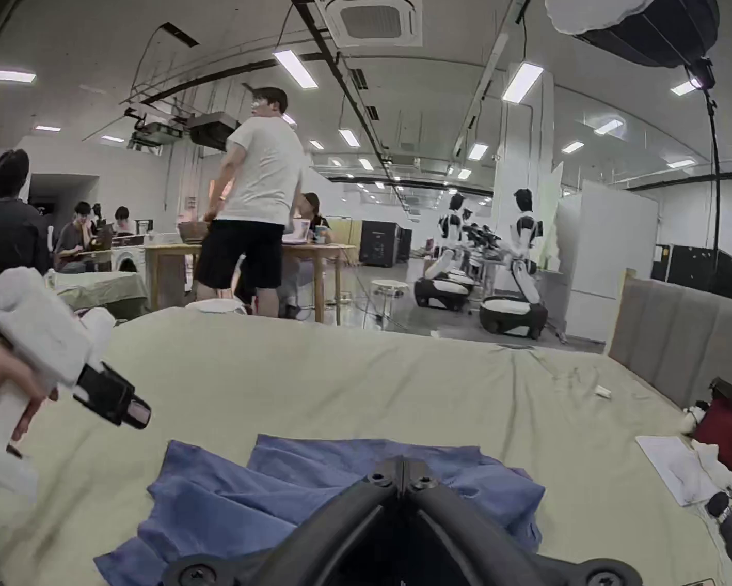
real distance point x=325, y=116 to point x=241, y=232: 24.9 feet.
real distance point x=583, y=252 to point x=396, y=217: 20.3 feet.
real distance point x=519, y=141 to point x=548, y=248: 10.9 feet.
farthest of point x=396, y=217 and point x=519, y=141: Point x=396, y=217.
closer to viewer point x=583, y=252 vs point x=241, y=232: Point x=241, y=232.
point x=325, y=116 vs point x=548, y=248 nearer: Point x=548, y=248.
